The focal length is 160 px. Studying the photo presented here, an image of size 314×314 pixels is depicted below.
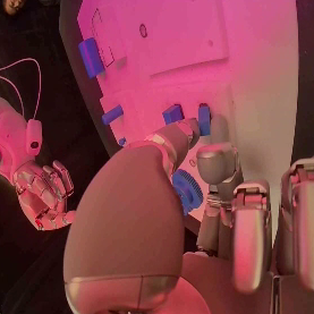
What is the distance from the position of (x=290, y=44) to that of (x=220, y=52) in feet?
0.165

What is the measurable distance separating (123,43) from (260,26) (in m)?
0.175

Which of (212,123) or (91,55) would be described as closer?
(212,123)

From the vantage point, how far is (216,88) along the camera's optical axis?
11.8cm

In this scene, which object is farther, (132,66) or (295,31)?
(132,66)

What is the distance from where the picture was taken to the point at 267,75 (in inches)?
3.31

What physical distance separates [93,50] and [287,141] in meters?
0.324

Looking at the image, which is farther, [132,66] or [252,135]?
[132,66]

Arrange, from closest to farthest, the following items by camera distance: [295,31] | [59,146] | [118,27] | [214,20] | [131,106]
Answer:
[295,31], [214,20], [118,27], [131,106], [59,146]

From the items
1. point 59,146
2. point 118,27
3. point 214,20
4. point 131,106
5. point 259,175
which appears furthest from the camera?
point 59,146

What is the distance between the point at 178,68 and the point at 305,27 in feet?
0.376

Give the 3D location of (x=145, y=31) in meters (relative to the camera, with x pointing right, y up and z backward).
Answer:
(-0.016, 0.106, -0.147)

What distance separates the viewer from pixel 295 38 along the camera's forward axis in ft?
0.191

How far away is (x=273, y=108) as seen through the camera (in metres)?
0.090

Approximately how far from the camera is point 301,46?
58 millimetres

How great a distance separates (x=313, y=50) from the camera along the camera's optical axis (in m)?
0.052

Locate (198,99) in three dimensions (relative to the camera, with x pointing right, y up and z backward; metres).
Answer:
(0.038, 0.044, -0.138)

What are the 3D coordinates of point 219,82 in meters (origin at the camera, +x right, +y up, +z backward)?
(0.049, 0.050, -0.116)

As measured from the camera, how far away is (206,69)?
0.401ft

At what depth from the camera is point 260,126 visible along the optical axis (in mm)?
106

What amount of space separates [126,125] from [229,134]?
0.230m

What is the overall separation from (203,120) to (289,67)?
7.8 cm

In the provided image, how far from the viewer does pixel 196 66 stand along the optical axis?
5.06 inches
